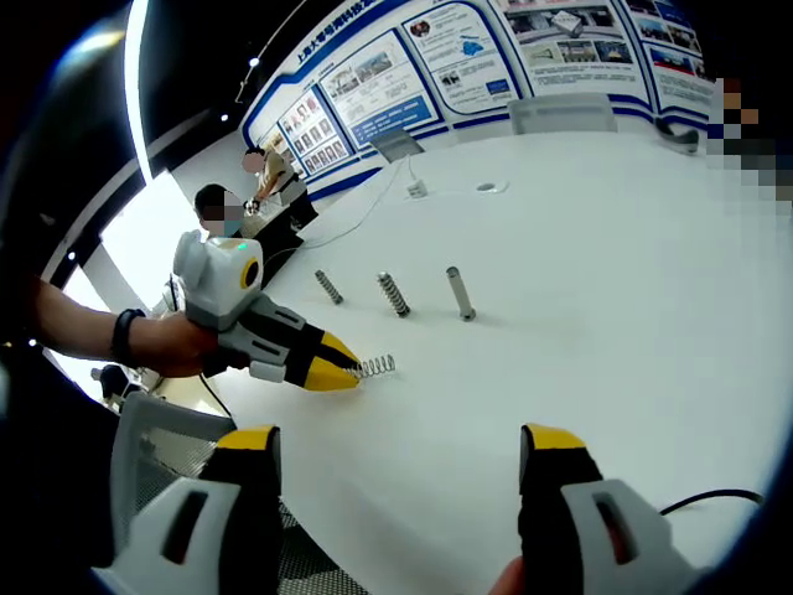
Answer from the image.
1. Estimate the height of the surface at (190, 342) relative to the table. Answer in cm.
13.8 cm
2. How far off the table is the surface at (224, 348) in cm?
11.5 cm
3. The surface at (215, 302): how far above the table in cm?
14.9 cm
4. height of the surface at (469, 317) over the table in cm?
0.0 cm
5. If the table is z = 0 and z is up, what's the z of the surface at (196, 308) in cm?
15.4 cm
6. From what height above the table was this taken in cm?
18.6 cm
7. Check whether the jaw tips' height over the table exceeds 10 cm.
no
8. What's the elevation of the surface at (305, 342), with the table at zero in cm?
5.9 cm
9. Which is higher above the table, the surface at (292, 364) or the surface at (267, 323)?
the surface at (267, 323)
